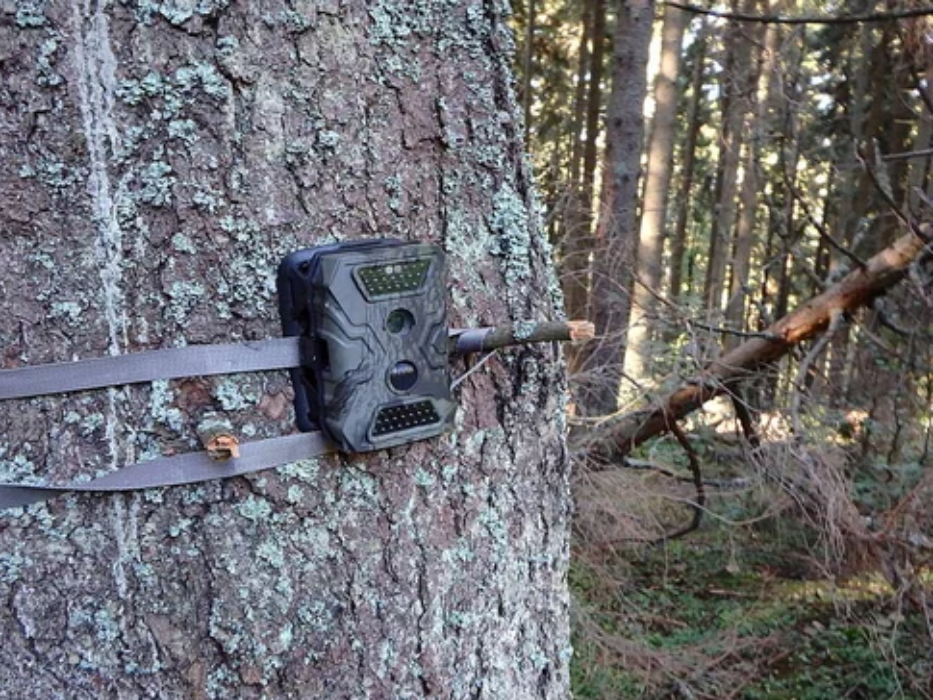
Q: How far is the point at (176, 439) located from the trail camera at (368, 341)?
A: 5.6 in
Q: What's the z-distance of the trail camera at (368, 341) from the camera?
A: 29.0 in
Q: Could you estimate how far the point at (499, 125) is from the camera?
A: 32.5 in
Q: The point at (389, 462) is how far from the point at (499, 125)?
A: 10.6 in
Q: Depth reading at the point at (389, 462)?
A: 30.5 in
